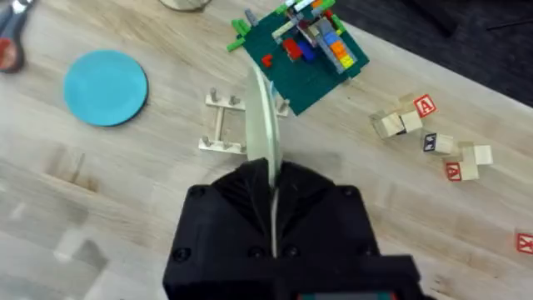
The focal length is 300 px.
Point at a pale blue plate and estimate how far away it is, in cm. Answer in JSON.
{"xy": [106, 82], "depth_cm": 44.9}
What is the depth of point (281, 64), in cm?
48.8
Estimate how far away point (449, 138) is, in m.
0.483
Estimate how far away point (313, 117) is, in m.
0.488
